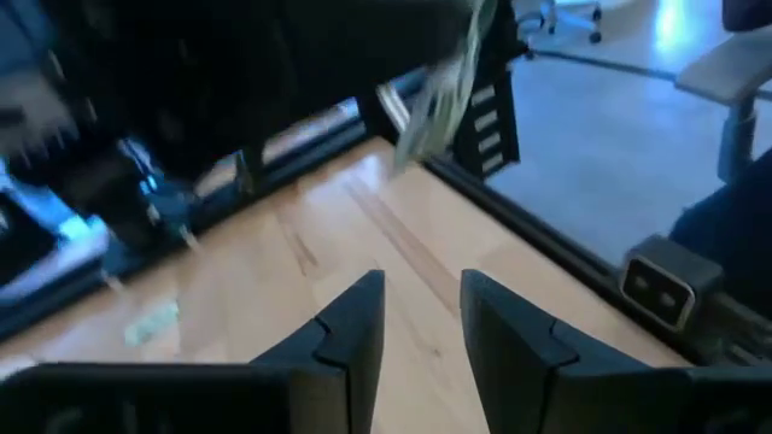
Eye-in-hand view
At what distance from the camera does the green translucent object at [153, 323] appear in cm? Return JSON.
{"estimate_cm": 44.4}
